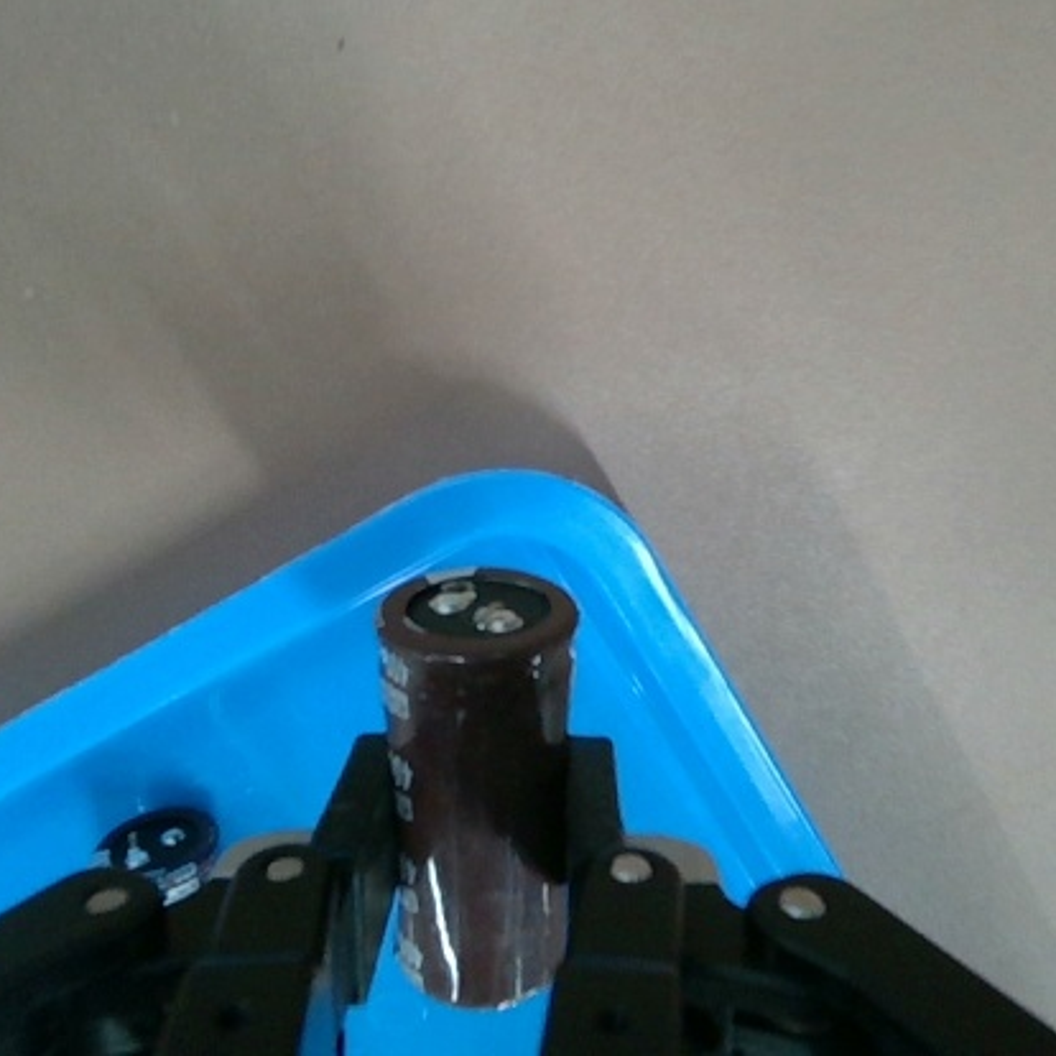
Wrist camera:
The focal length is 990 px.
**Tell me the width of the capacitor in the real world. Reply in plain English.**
The span of the capacitor from edge to edge is 25 mm.

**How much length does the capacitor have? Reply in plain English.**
The estimated length of the capacitor is 67 mm.

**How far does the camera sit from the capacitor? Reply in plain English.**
The capacitor appears at a camera distance of 142 mm.

